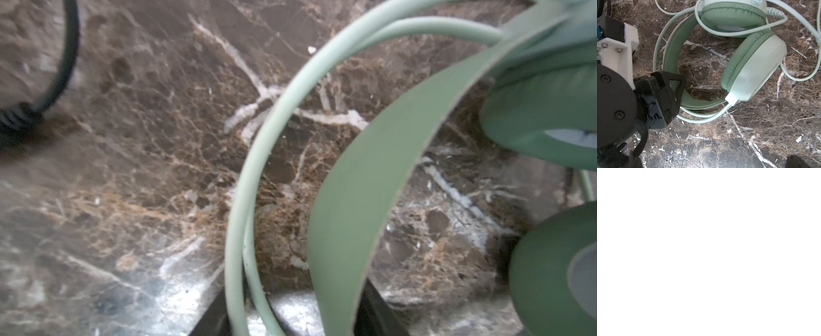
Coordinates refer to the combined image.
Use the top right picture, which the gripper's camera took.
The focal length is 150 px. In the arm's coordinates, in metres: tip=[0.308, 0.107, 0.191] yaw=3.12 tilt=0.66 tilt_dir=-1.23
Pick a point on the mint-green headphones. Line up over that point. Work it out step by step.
Mint-green headphones: pixel (745, 62)
Spot straight below the gripper: (740, 124)
Offset right in the picture ≈ 0.016 m
Offset up in the picture ≈ 0.079 m
Picture right, in the arm's axes = (cos(yaw), sin(yaw)) = (cos(3.12), sin(3.12)) = (-1.000, 0.022)
Picture up, in the arm's axes = (-sin(yaw), cos(yaw)) = (-0.022, -1.000)
Move = offset right · picture right + offset up · picture up = 0.016 · (-1.000, 0.022) + 0.079 · (-0.022, -1.000) = (-0.018, -0.079) m
New position = tip + move = (0.308, 0.107) + (-0.018, -0.079) = (0.290, 0.028) m
Length of the move = √((-0.018)² + (-0.079)²) = 0.081 m
Already lined up (within 0.02 m)? 0.081 ≥ 0.02, so no
